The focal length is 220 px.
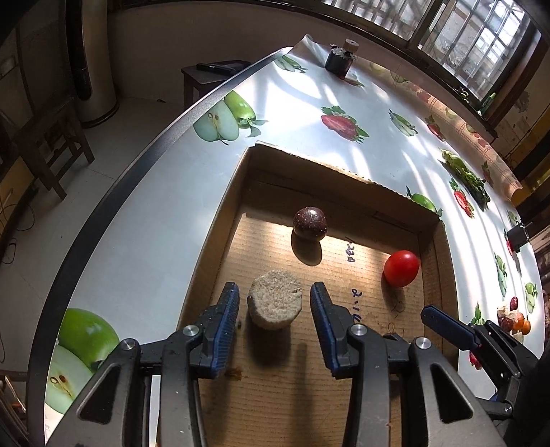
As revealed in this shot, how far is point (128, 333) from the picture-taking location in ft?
0.339

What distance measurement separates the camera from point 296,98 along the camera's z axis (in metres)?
0.288

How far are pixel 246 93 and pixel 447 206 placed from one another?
0.324 m

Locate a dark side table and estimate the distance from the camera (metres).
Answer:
(208,74), 0.804 metres

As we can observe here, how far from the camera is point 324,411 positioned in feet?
0.347

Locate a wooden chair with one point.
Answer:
(50, 146)

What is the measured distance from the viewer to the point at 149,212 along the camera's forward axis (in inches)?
5.25

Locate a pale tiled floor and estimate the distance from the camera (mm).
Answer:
(107, 139), 1076 mm

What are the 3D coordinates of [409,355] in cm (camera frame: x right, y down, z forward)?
(5.1, 5.0, 6.1)

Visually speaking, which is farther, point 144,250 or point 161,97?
point 161,97

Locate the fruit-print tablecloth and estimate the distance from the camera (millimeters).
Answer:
(312,106), 290 millimeters

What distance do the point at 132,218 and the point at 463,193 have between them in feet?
1.649

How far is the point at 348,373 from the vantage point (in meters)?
0.062

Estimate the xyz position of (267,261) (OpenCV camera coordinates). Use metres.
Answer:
(-0.005, 0.027, 0.154)

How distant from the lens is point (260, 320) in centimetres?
10.8

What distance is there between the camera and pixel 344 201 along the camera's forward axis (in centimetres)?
18.9

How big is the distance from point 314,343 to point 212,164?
0.160 m

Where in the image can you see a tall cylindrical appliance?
(93,56)

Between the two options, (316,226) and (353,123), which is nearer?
(316,226)

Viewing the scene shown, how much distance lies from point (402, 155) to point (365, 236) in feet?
0.638

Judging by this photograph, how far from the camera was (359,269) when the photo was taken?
167mm

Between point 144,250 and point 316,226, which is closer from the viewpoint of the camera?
point 144,250
